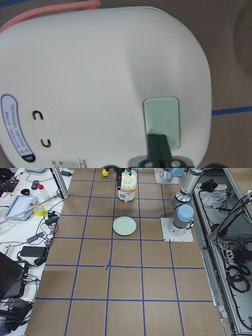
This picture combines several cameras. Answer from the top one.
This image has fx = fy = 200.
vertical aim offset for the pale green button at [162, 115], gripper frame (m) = up: 0.03
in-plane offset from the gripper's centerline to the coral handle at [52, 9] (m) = left: 0.09, up: 0.11
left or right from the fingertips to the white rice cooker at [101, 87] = left
